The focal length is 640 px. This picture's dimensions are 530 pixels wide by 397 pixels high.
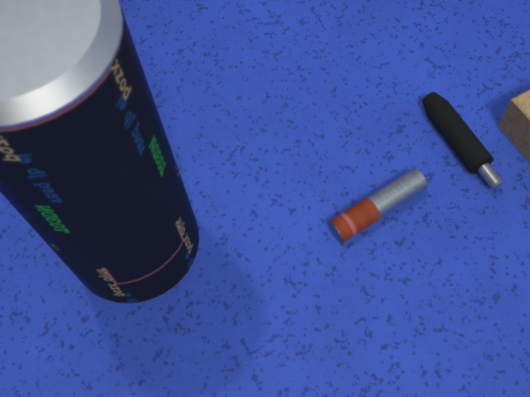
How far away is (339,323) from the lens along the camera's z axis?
250mm

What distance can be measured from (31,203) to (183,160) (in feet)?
0.379

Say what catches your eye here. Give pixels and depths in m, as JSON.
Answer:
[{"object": "battery", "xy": [378, 205], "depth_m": 0.262}]

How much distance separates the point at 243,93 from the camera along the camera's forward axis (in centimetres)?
30.4

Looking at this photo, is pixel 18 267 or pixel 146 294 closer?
pixel 146 294

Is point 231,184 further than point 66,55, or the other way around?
point 231,184

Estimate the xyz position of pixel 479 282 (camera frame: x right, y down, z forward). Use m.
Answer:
(0.085, 0.033, 0.255)

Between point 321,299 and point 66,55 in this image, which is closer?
point 66,55

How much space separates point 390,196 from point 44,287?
0.481 ft

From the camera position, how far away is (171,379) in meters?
0.244

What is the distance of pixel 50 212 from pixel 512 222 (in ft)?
0.602

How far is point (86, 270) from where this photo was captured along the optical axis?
22.5 centimetres

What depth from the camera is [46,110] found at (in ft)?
0.471

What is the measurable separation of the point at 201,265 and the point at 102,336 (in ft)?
0.157

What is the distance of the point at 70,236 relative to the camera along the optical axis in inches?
7.75

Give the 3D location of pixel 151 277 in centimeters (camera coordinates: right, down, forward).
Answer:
(-4.2, 2.9, 23.8)

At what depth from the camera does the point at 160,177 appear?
0.200 metres

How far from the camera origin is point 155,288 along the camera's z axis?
0.247 metres
